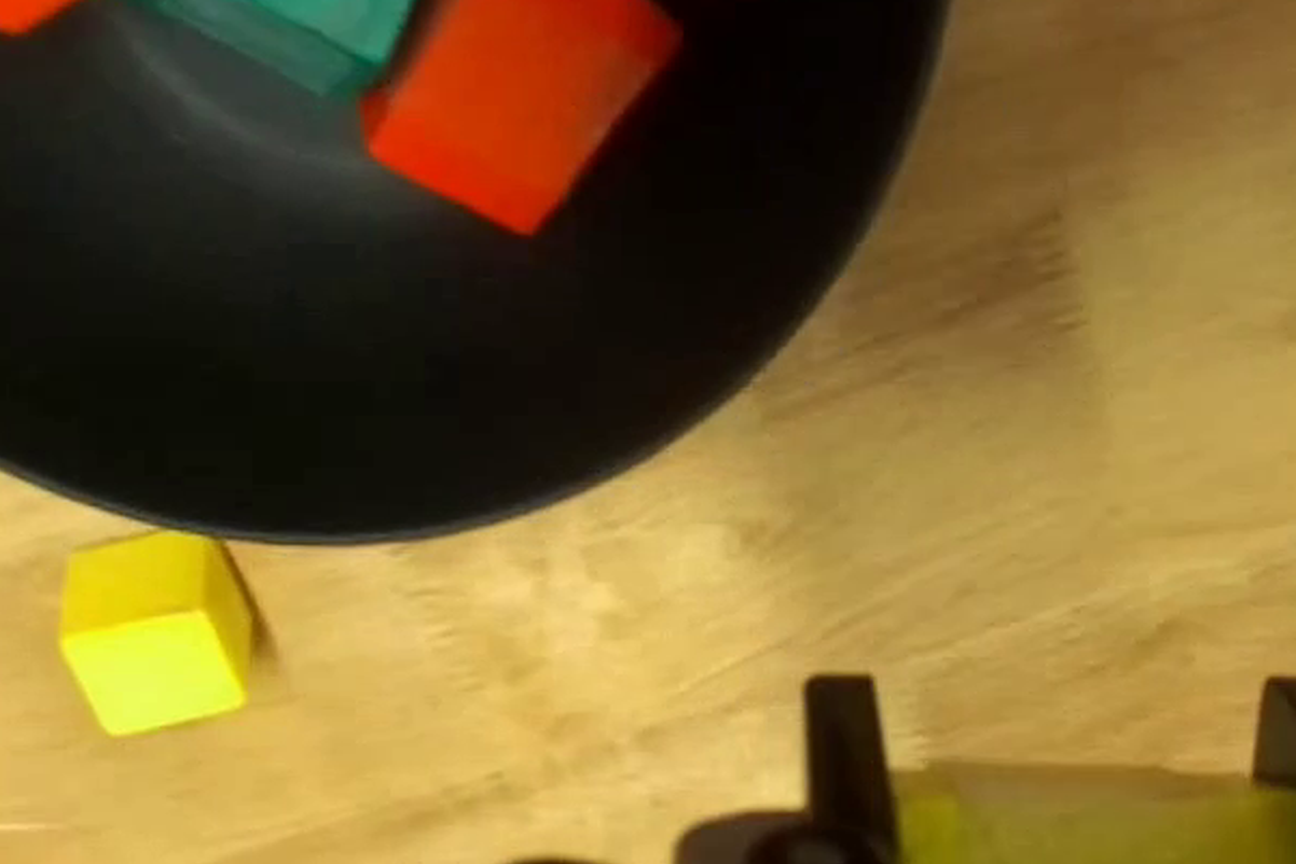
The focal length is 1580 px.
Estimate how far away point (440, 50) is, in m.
0.217
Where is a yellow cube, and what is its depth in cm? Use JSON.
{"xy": [158, 621], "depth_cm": 28.3}
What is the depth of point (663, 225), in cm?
24.5
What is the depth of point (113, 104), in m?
0.255
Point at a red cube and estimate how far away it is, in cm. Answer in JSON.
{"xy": [540, 44], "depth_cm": 22.0}
